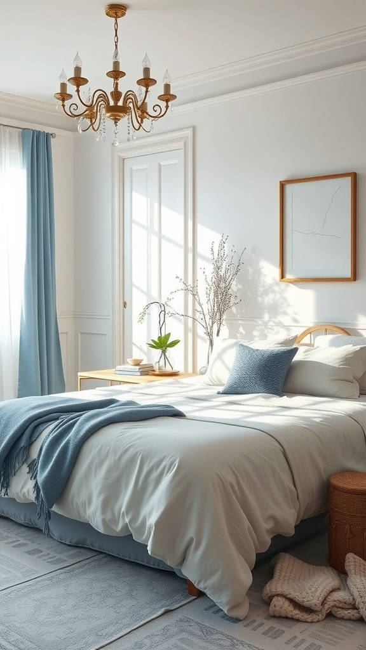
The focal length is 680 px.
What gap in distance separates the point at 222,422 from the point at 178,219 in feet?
9.44

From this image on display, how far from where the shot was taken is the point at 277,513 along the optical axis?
9.30 ft

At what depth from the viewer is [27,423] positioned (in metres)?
3.39

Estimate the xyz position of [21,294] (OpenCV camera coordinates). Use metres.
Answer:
(-1.44, -0.27, 6.08)

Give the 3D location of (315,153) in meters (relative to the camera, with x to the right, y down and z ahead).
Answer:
(0.94, -1.21, 4.83)

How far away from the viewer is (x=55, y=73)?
5301mm

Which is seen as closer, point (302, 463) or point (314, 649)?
point (314, 649)

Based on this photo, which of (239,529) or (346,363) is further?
(346,363)

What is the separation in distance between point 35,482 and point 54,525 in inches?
11.3

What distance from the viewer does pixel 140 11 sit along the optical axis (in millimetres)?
4113

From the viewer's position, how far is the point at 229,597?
8.25 feet

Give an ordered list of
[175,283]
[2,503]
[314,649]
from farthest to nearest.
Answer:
[175,283]
[2,503]
[314,649]

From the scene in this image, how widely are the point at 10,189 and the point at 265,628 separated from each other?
456 centimetres

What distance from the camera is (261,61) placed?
4.95m

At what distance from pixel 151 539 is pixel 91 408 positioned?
1.03 meters

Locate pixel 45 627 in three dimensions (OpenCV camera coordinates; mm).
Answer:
(-503, 1107, 2502)

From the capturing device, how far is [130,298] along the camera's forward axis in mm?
6219

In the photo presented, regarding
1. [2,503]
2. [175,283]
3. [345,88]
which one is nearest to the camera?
[2,503]

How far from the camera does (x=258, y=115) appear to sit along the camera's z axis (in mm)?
5152

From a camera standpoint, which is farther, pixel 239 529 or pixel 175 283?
pixel 175 283

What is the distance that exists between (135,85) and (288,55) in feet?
4.64

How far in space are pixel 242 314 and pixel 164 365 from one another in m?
0.72

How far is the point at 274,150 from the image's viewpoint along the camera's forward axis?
5.06 metres
